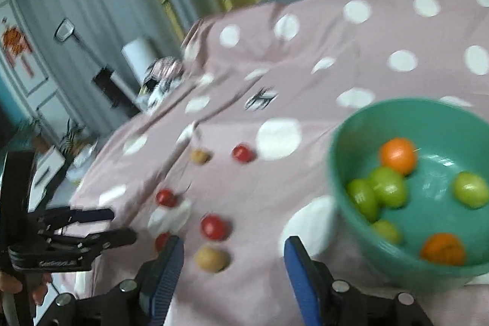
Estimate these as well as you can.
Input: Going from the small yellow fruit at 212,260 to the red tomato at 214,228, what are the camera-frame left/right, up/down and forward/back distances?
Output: Right: 0.0 inches, up: 1.1 inches and forward: 1.1 inches
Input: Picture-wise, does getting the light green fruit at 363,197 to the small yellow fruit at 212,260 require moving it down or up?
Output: Down
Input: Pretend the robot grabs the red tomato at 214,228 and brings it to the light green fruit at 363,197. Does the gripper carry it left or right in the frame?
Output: Right
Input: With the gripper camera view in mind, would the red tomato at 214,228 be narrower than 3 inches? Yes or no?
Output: Yes
